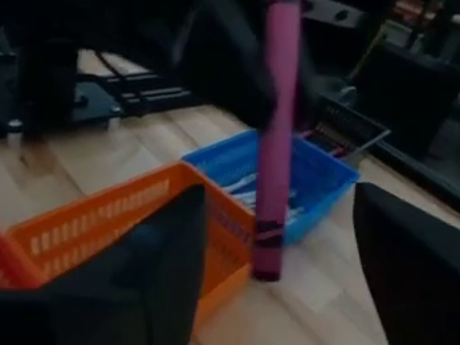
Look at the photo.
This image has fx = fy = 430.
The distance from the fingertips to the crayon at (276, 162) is 0.010 meters.
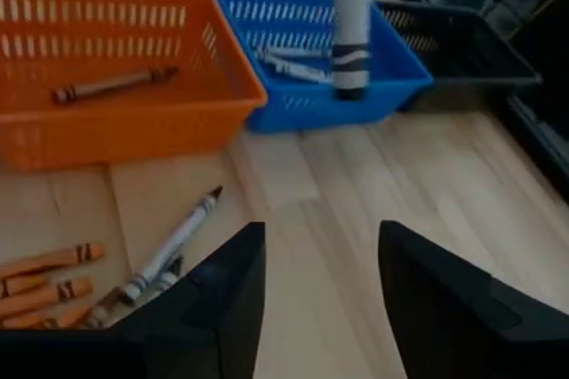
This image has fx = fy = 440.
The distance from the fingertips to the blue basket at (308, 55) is 0.314 meters.
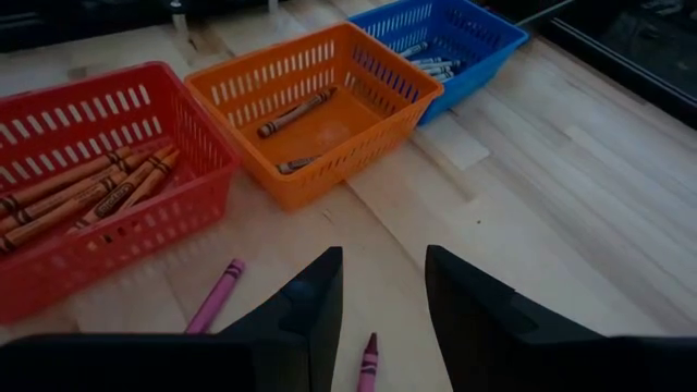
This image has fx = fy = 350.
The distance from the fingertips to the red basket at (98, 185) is 0.212 meters.
